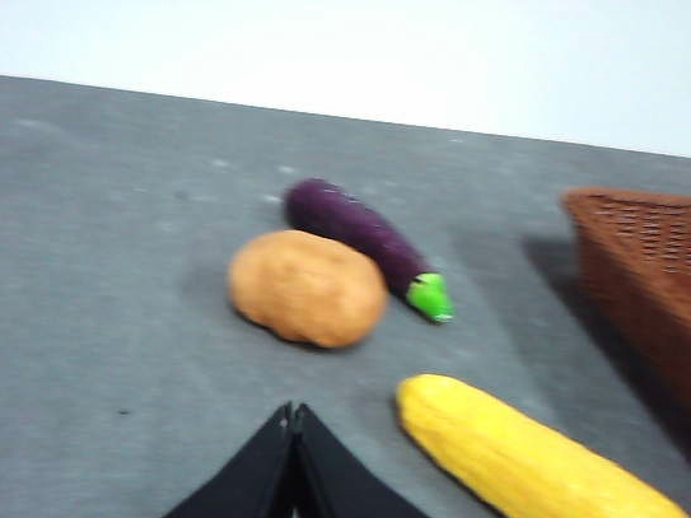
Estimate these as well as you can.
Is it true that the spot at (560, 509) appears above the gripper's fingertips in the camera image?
No.
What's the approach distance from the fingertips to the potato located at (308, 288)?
About 17.3cm, forward only.
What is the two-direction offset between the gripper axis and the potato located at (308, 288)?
The gripper should go 0.8cm to the right and 2.6cm down.
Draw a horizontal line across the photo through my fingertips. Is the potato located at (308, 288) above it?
Yes.
